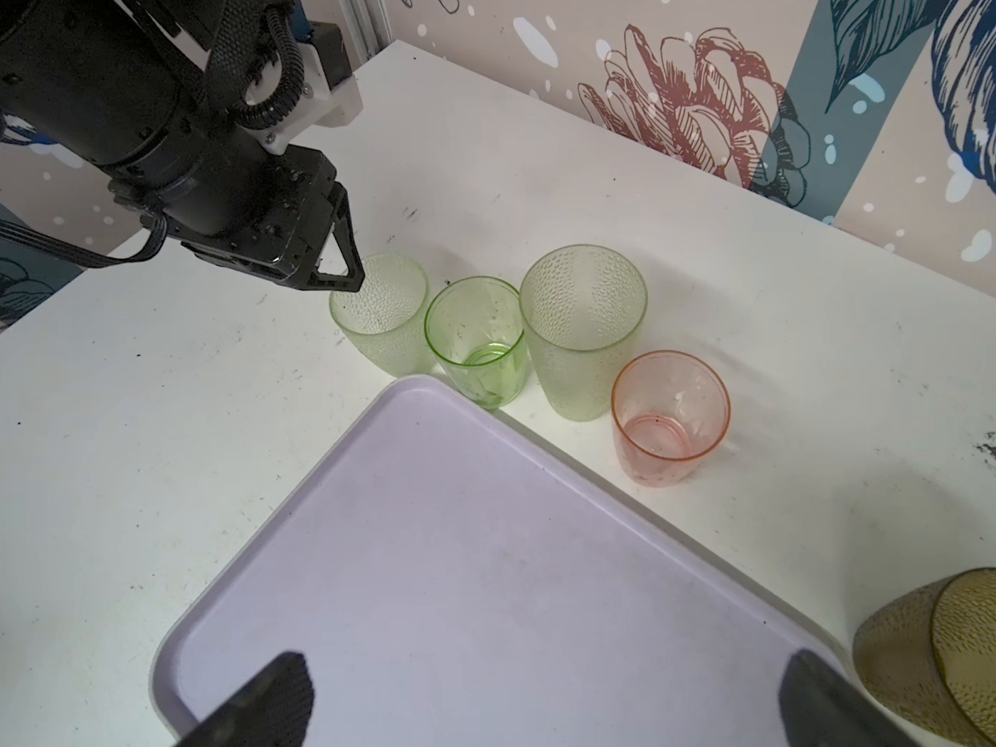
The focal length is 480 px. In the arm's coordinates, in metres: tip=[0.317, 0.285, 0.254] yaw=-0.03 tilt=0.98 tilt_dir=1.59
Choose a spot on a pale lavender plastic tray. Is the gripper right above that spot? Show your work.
Pale lavender plastic tray: pixel (546, 666)
Going straight down, the gripper lands at: (570, 684)
Gap right in the picture ≈ -0.015 m
Gap up in the picture ≈ 0.010 m
Picture right, in the arm's axes = (cos(yaw), sin(yaw)) = (cos(-0.03), sin(-0.03)) = (1.000, -0.030)
Picture up, in the arm's axes = (-sin(yaw), cos(yaw)) = (0.030, 1.000)
Move = gap right × picture right + gap up × picture up = -0.015 × (1.000, -0.030) + 0.010 × (0.030, 1.000) = (-0.015, 0.010) m
Goal = tip + move = (0.317, 0.285) + (-0.015, 0.010) = (0.302, 0.295) m
Distance to move = √((-0.015)² + 0.010²) = 0.018 m
Lined up (within 0.02 m)? 0.018 < 0.02, so yes
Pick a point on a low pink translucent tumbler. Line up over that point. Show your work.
Low pink translucent tumbler: pixel (669, 400)
Going straight down, the gripper lands at: (570, 684)
Gap right in the picture ≈ 0.080 m
Gap up in the picture ≈ 0.174 m
Picture right, in the arm's axes = (cos(yaw), sin(yaw)) = (cos(-0.03), sin(-0.03)) = (1.000, -0.030)
Picture up, in the arm's axes = (-sin(yaw), cos(yaw)) = (0.030, 1.000)
Move = gap right × picture right + gap up × picture up = 0.080 × (1.000, -0.030) + 0.174 × (0.030, 1.000) = (0.085, 0.172) m
Goal = tip + move = (0.317, 0.285) + (0.085, 0.172) = (0.402, 0.457) m
Distance to move = √(0.085² + 0.172²) = 0.192 m
Lined up already (within 0.02 m)? 0.192 ≥ 0.02, so no
